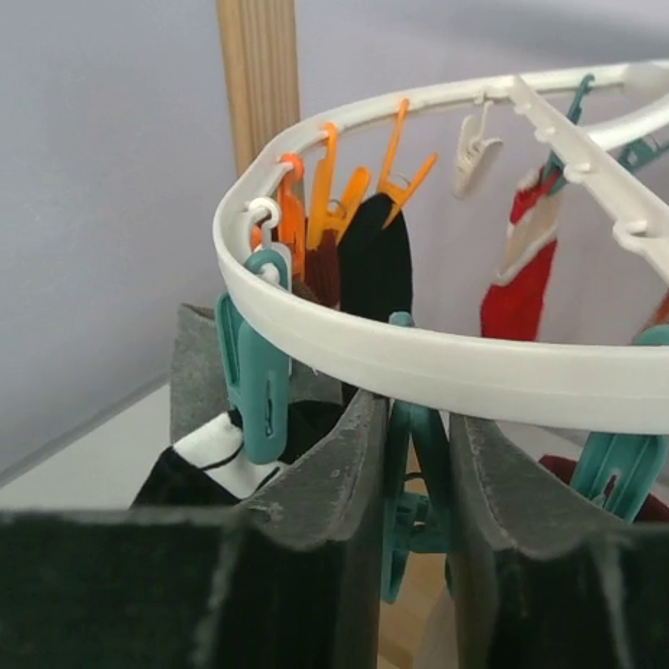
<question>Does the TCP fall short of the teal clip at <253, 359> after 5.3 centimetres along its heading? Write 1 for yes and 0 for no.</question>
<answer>0</answer>
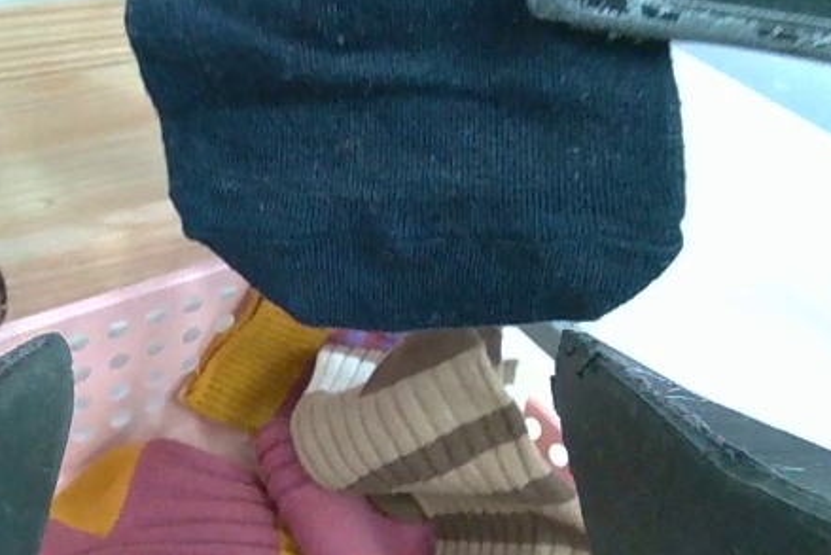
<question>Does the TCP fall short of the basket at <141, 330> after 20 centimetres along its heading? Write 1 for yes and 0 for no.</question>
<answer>0</answer>
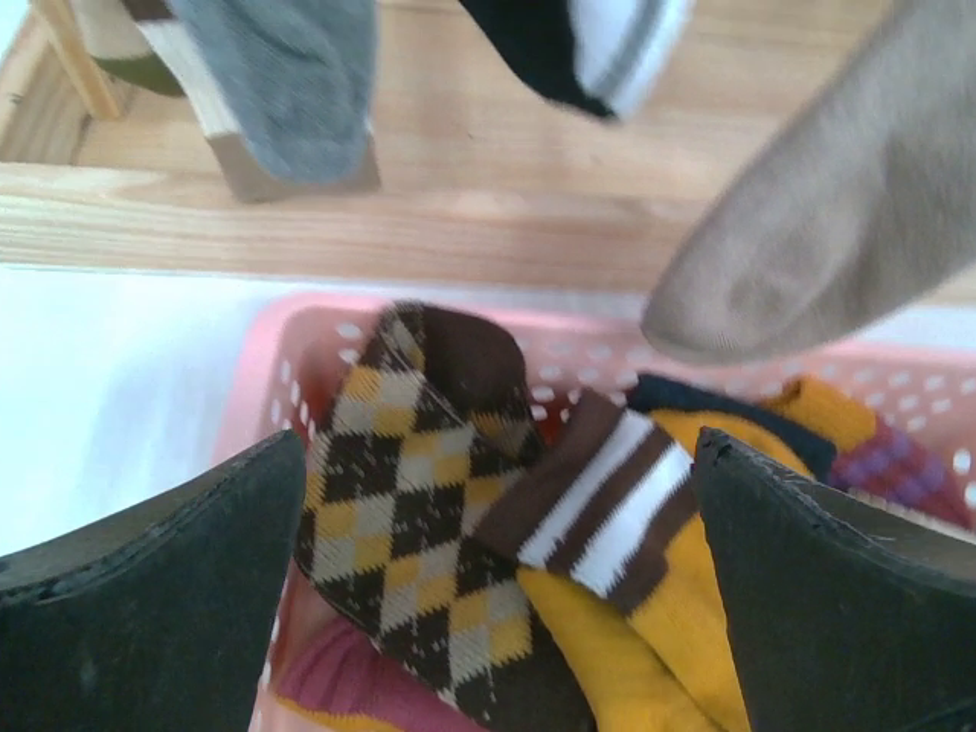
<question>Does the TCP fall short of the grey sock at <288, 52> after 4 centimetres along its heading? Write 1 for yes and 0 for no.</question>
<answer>1</answer>
